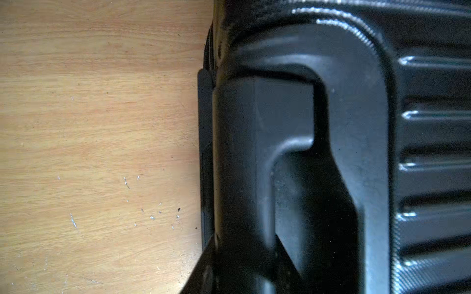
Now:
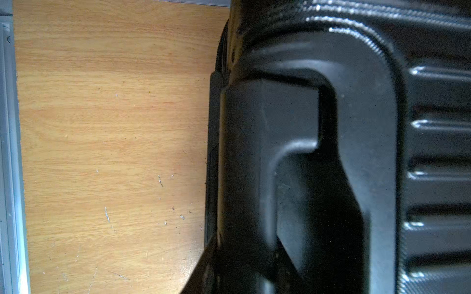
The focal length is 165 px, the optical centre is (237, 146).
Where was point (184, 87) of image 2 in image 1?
[144, 85]
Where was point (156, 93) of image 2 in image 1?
[115, 93]
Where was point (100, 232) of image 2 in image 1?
[68, 239]
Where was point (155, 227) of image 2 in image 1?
[125, 229]
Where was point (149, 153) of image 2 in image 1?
[112, 155]
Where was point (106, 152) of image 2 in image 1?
[66, 158]
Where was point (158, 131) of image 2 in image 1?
[120, 132]
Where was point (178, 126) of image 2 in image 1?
[140, 125]
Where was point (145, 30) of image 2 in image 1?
[98, 28]
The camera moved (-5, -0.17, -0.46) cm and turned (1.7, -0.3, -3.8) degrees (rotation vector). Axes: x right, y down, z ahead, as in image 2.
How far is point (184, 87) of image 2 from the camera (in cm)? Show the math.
Match in image 1: (144, 85)
Lens distortion: small
Without the rotation = (144, 85) rotated by (-1.7, 0.3, 3.8) degrees = (150, 85)
Shift in x = 150 - 184 = -34 px
Pixels from centre = 150 - 237 = -87 px
Depth = (focal length * move right - pixels from centre * move ahead) / shift = (165 * (-5) - (-87) * (-0.46)) / (-34) = (-825 - 40.02) / (-34) = -865.02 / (-34) = 25.4 cm
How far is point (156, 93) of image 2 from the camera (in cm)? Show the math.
Match in image 1: (115, 93)
Lens distortion: small
Without the rotation = (115, 93) rotated by (-1.7, 0.3, 3.8) degrees = (121, 91)
Shift in x = 121 - 156 = -35 px
Pixels from centre = 121 - 237 = -116 px
Depth = (focal length * move right - pixels from centre * move ahead) / shift = (165 * (-5) - (-116) * (-0.46)) / (-35) = (-825 - 53.36) / (-35) = -878.36 / (-35) = 25.1 cm
